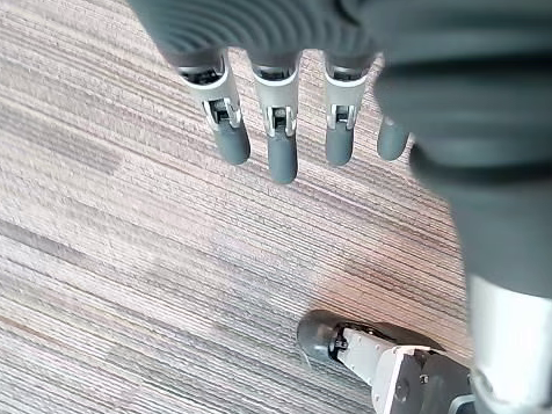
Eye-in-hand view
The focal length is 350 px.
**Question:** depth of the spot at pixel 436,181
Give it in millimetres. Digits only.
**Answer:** 62

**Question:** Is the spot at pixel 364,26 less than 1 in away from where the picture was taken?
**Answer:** no

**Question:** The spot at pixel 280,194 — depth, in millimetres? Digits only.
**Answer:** 476

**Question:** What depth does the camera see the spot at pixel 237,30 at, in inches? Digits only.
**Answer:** 3.2

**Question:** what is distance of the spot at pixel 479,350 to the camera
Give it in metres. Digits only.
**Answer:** 0.071

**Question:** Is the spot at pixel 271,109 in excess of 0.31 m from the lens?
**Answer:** no

